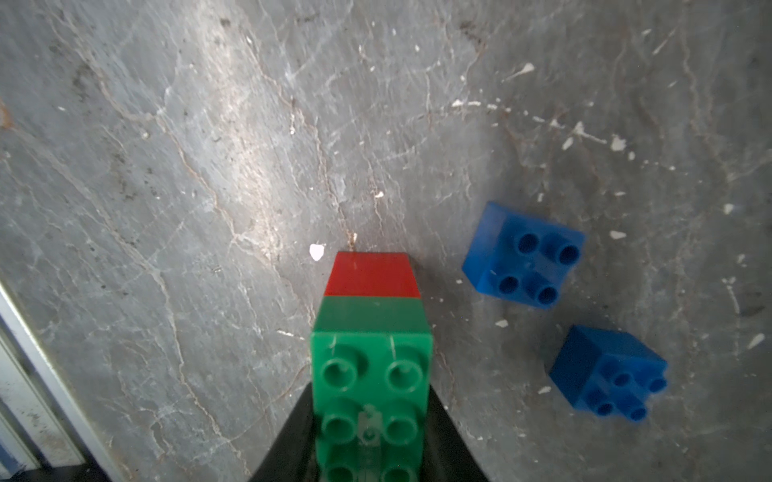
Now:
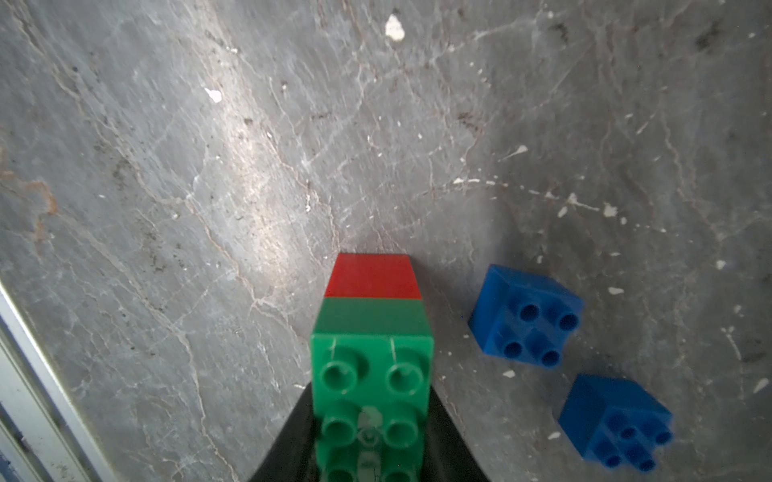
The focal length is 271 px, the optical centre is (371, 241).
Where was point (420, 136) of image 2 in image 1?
[417, 48]
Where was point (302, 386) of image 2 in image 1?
[286, 332]
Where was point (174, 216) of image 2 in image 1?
[144, 135]
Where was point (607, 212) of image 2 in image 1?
[615, 146]
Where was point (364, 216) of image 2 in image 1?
[353, 142]
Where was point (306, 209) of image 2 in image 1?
[291, 131]
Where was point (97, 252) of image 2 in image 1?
[59, 175]
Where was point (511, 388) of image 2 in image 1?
[503, 337]
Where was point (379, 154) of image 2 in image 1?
[371, 68]
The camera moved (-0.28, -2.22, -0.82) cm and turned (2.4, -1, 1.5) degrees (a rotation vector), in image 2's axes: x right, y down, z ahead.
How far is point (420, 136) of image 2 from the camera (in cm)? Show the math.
Match in image 1: (417, 48)
Lens distortion: small, but non-square pixels can throw off triangulation
Depth ~ 10.9 cm
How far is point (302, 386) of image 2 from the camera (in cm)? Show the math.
Match in image 1: (286, 332)
Lens distortion: small, but non-square pixels can throw off triangulation
Depth ~ 14.4 cm
